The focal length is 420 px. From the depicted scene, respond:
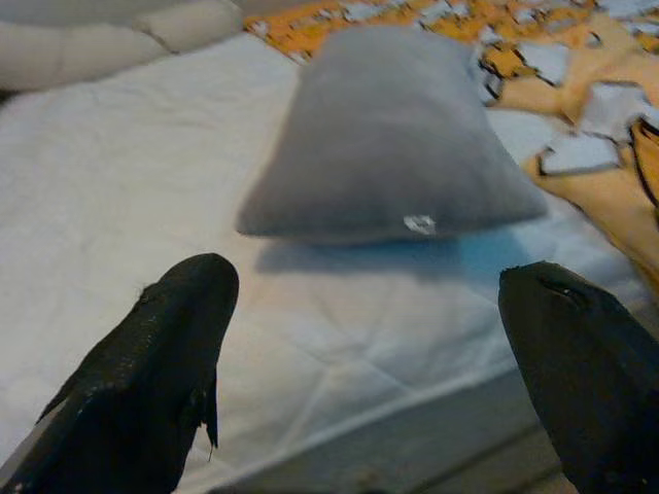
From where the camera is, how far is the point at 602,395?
0.067m

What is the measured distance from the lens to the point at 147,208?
57.3cm

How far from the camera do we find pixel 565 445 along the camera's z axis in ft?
0.251

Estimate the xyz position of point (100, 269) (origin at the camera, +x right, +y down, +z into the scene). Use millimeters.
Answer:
(-261, 21, 482)

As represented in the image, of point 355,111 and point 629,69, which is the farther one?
point 629,69

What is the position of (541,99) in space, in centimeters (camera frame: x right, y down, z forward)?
(30.4, -21.9, 61.0)

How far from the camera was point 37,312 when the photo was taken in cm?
43.9

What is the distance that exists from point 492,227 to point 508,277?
0.277 m

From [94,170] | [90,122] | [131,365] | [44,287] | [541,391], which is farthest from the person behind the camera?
[90,122]

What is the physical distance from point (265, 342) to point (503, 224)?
0.755 feet

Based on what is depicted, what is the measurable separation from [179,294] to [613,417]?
7.4 cm

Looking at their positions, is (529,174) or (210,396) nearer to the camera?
(210,396)

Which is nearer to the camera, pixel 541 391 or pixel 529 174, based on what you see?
pixel 541 391

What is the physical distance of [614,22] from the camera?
2.197 ft

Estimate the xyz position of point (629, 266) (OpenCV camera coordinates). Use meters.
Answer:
(0.326, 0.017, 0.462)

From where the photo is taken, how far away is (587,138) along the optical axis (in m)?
0.507

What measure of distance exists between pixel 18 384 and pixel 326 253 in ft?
0.985

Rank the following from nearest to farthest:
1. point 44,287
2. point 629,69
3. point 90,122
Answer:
point 44,287
point 629,69
point 90,122

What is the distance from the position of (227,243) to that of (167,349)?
0.427 m

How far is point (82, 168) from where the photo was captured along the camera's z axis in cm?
70.7

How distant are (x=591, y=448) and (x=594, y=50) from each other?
2.349ft

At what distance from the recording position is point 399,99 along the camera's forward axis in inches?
15.34

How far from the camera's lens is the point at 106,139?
791mm
